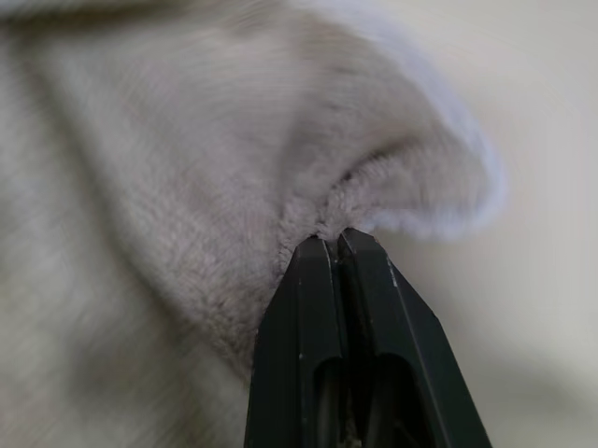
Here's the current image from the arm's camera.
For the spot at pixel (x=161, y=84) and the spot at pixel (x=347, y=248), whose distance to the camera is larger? the spot at pixel (x=161, y=84)
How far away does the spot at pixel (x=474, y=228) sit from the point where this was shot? approximately 8.8 cm
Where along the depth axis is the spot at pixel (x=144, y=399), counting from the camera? approximately 7.7 cm
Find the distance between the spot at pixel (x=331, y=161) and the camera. approximately 9.1 cm
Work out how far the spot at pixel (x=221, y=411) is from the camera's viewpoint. approximately 7.4 cm
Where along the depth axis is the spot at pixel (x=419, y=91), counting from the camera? approximately 8.5 cm
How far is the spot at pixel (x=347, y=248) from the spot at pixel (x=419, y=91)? approximately 4.2 cm
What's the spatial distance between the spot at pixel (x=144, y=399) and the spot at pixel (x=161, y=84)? approximately 7.4 cm
